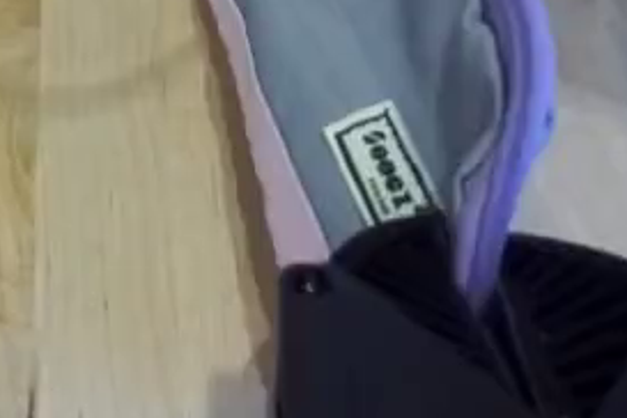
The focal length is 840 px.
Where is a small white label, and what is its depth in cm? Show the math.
Location: (382, 168)
Edge pixels: (348, 180), (415, 150)
Size in pixels = √((415 - 348)² + (180 - 150)²) = 73 px
Physical size ≈ 1.8 cm
Distance = focal length × physical size / size in pixels = 840 × 1.8 / 73 = 20.7 cm
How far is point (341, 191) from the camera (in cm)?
20.4
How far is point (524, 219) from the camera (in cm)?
29.8
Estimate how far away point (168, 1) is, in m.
0.331
